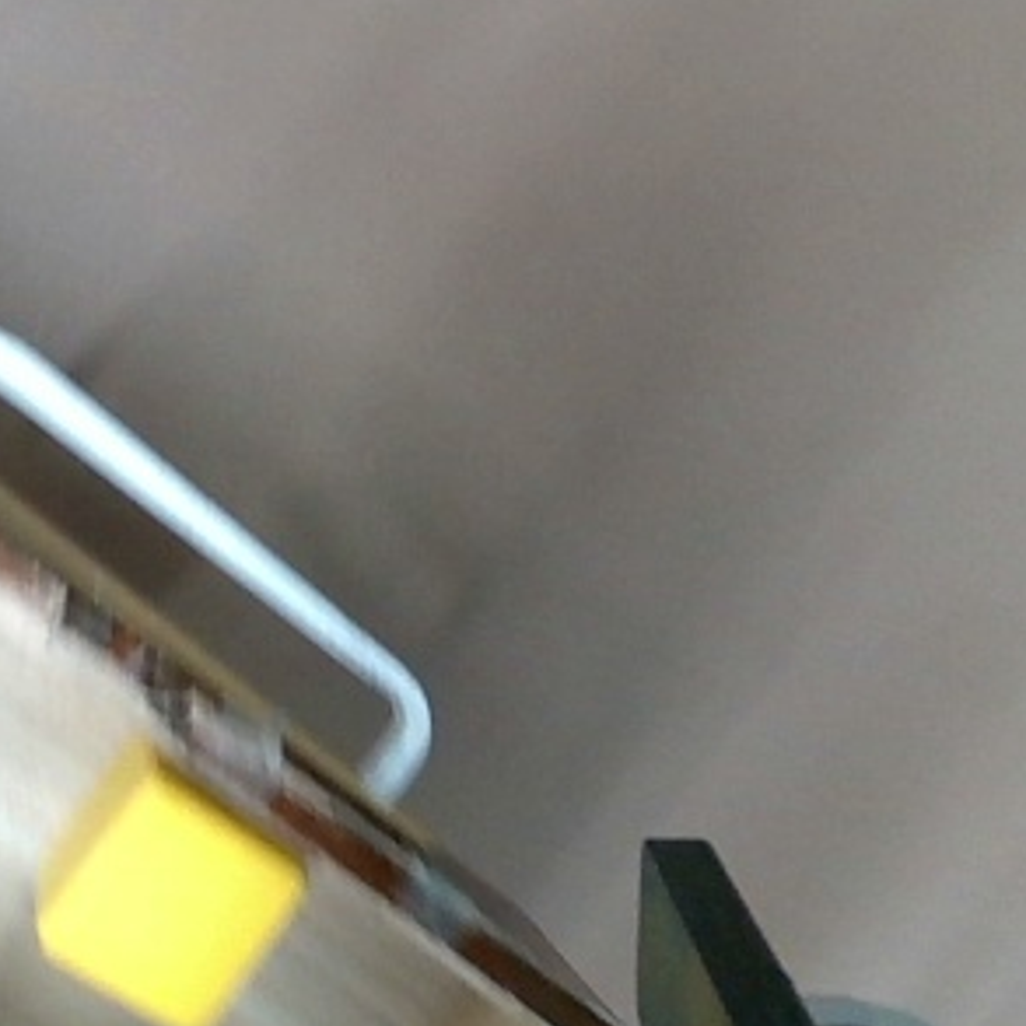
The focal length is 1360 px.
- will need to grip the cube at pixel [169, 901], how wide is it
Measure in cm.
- About 5.9 cm.
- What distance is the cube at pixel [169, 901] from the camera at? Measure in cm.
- About 33.3 cm.
